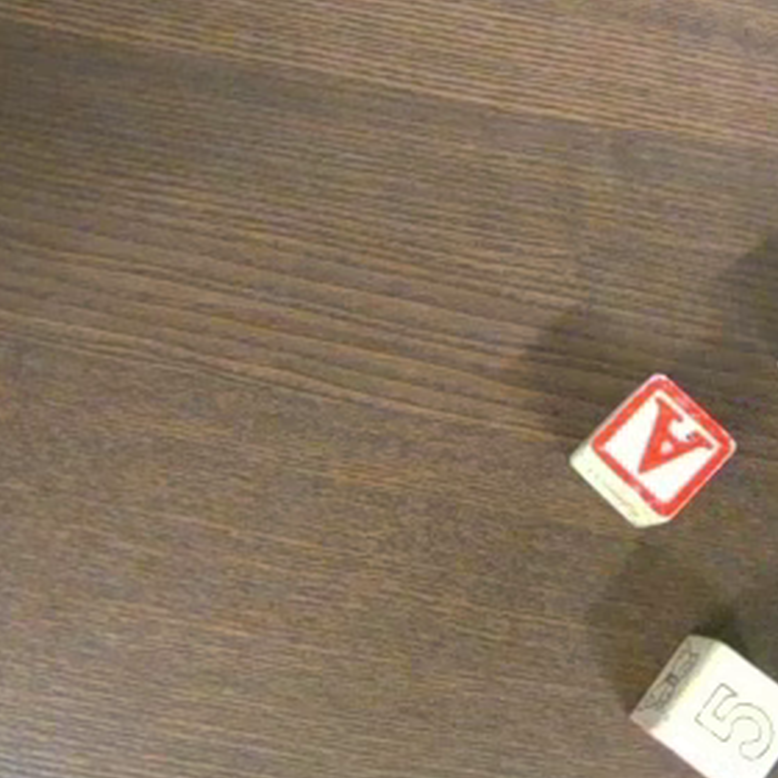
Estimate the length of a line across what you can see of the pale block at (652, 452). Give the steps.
True span ≈ 3.1 cm
Endpoints: (611, 414), (696, 494)
Apparent span = √((696 - 611)² + (494 - 414)²) = 117 px
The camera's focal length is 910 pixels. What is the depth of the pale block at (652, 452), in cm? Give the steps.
Depth = focal length · true span / apparent span = 910 · 3.1 / 117 = 24.1 cm
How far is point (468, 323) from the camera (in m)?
0.281
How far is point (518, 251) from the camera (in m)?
0.284
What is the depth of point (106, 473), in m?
0.274
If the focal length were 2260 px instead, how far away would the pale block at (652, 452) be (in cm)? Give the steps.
Depth = focal length · true span / apparent span = 2260 · 3.1 / 117 = 59.9 cm
